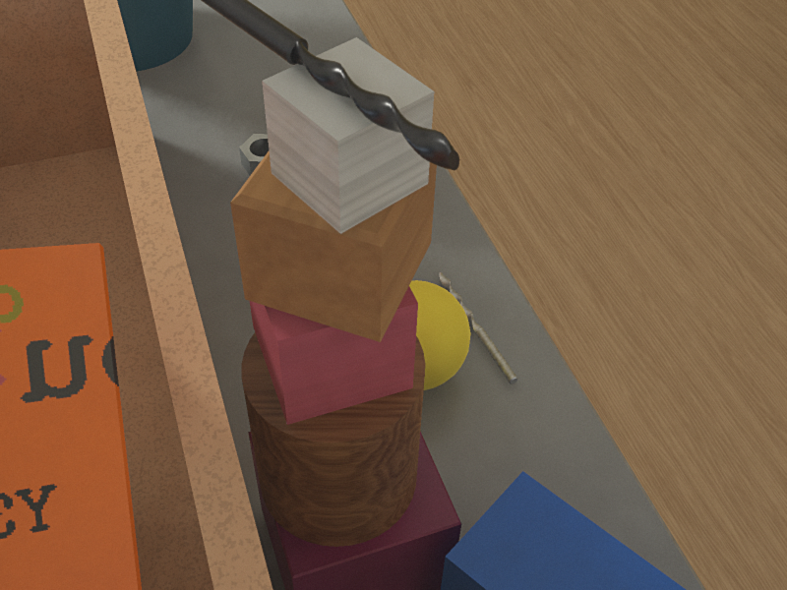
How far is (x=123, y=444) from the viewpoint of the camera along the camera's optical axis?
0.563ft

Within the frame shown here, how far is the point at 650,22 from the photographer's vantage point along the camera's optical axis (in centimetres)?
182.0

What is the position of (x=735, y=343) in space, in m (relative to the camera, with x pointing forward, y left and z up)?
(1.287, -0.476, -0.068)

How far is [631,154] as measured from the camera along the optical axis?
1551 millimetres

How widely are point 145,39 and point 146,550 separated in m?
0.265

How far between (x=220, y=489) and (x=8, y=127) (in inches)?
11.07

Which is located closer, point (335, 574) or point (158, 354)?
point (335, 574)

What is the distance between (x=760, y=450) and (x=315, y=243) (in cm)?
112.8

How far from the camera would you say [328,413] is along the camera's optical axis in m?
0.215

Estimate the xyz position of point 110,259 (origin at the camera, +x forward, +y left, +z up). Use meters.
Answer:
(0.378, 0.116, 0.015)

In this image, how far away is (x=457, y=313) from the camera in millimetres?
323

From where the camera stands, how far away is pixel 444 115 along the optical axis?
161.0 cm

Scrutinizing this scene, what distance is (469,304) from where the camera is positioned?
0.370 m

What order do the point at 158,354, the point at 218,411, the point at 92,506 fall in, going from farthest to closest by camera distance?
the point at 158,354 → the point at 218,411 → the point at 92,506

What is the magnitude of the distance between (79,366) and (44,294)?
1.4cm

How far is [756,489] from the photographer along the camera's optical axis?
1.135 meters

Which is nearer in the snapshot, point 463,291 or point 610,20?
point 463,291
